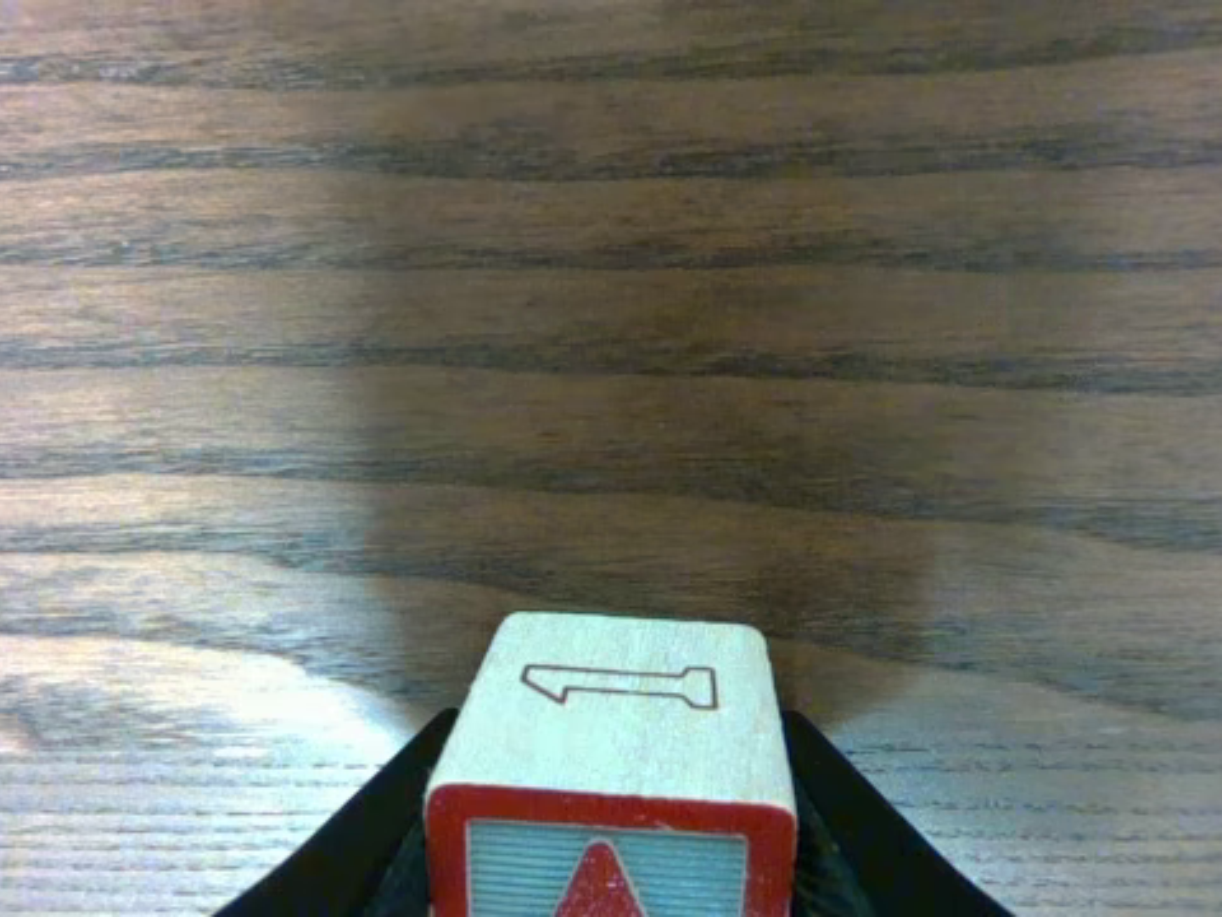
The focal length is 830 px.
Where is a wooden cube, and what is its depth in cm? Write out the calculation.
Pixel: (612, 790)
Edges: (439, 765), (787, 765)
Span in pixels = 787 - 439 = 348 px
Real span ≈ 3.0 cm
Depth = focal length · real span / span in pixels = 830 · 3.0 / 348 = 7.2 cm
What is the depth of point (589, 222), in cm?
8.3
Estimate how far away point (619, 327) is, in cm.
8.5
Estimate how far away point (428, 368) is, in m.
0.088
